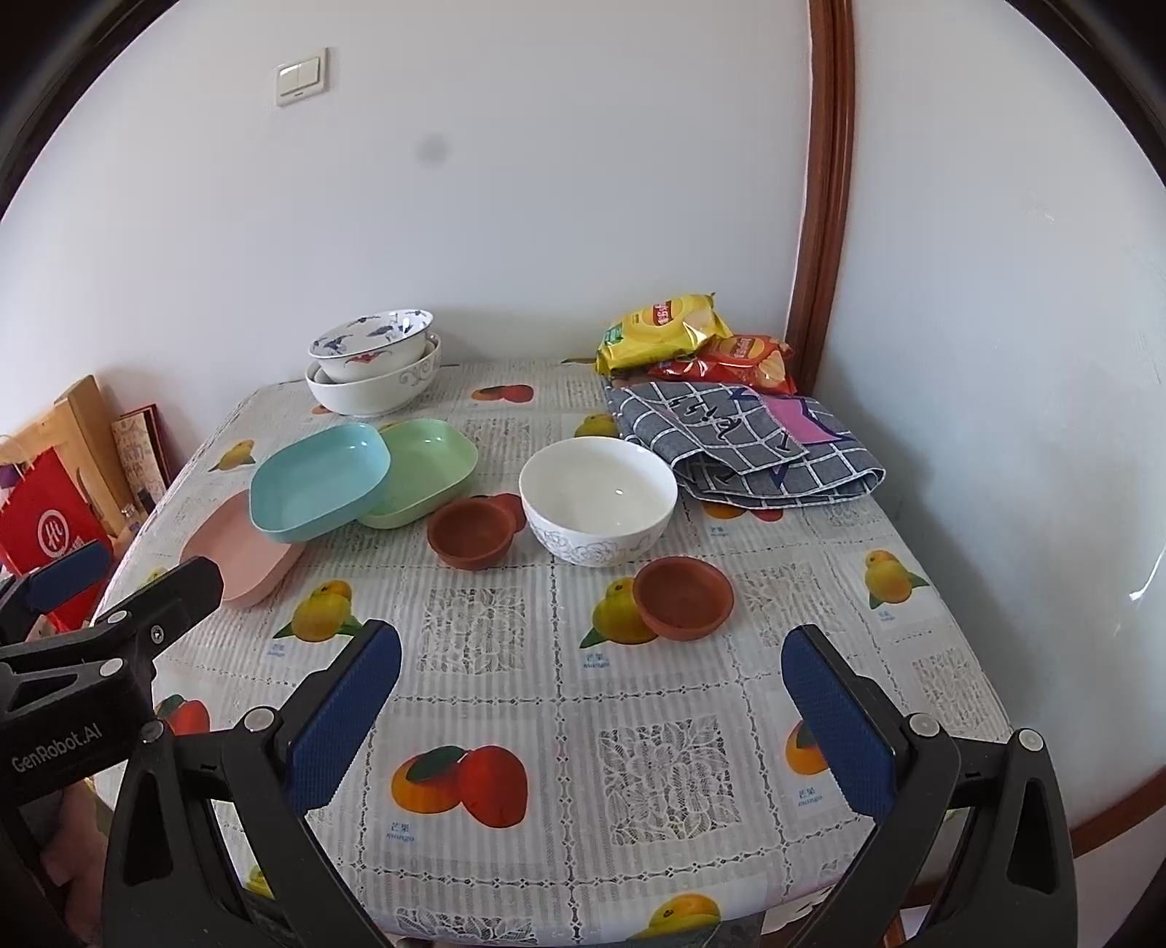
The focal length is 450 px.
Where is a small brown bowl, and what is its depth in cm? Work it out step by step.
Pixel: (682, 597)
Opposite edges: (633, 598), (734, 598)
Size in pixels = 734 - 633 = 101 px
Actual size ≈ 7.1 cm
Distance from the camera = focal length × actual size / size in pixels = 450 × 7.1 / 101 = 31.6 cm
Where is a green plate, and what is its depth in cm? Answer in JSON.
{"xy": [435, 459], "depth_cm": 46.4}
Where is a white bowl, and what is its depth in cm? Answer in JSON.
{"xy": [597, 498], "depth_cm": 39.1}
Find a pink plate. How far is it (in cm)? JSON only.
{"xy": [253, 564], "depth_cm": 33.0}
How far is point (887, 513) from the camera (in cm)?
55.2
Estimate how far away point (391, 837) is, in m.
0.186
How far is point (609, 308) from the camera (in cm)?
66.0
